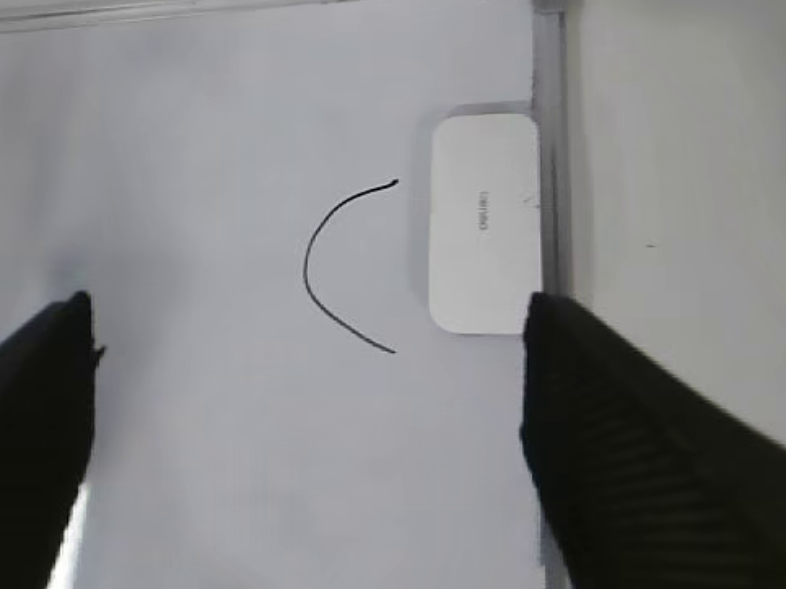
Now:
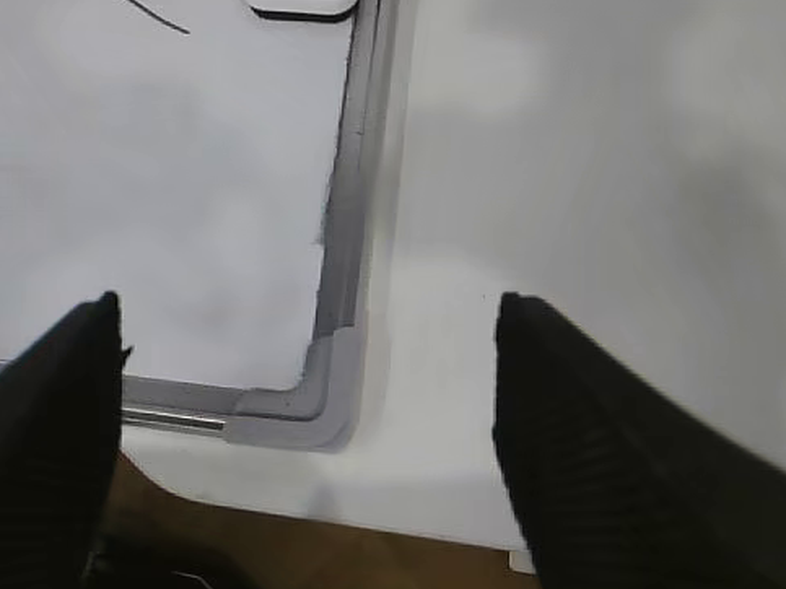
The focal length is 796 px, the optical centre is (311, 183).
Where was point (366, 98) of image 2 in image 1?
hidden
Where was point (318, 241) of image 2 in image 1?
[537, 565]
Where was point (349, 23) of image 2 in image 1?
hidden
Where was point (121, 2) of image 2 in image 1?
[332, 324]
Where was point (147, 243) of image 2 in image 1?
[390, 567]
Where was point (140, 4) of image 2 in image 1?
[348, 325]
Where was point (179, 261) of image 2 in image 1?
[420, 586]
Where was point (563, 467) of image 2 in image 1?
on the gripper
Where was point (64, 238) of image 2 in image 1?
[321, 561]
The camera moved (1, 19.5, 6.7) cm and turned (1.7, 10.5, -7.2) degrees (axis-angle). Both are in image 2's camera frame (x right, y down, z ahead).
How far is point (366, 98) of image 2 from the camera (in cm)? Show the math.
In image 1: hidden, so can't triangulate
Estimated depth ~ 39.7 cm
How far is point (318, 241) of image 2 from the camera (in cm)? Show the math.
In image 1: (537, 565)
Lens distortion: small
Without the rotation = (537, 565) rotated by (-1.7, -10.5, 7.2) degrees = (338, 599)
Shift in y = 599 - 241 = 358 px
Pixels from centre = 599 - 183 = 416 px
Depth = (focal length * move down - pixels from centre * move ahead) / shift = (796 * 19.5 - 416 * 6.7) / 358 = (15522 - 2787.2) / 358 = 12734.8 / 358 = 35.6 cm
